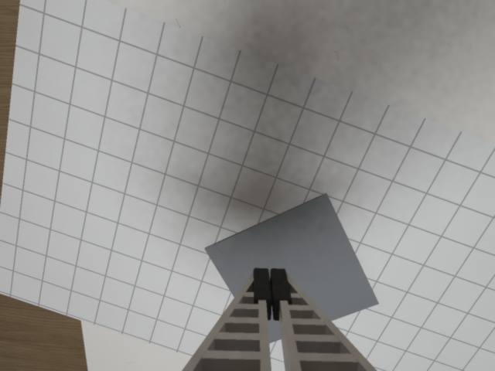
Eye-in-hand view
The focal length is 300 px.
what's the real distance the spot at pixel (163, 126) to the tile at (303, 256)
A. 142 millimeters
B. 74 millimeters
A
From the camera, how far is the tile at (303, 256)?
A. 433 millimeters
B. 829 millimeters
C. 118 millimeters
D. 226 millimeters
D
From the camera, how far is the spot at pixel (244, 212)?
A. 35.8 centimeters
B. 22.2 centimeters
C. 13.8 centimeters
B
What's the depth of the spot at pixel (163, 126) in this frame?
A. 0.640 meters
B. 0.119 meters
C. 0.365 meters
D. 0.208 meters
D
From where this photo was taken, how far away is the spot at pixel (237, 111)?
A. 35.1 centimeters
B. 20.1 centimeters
B
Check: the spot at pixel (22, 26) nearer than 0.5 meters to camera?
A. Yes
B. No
A
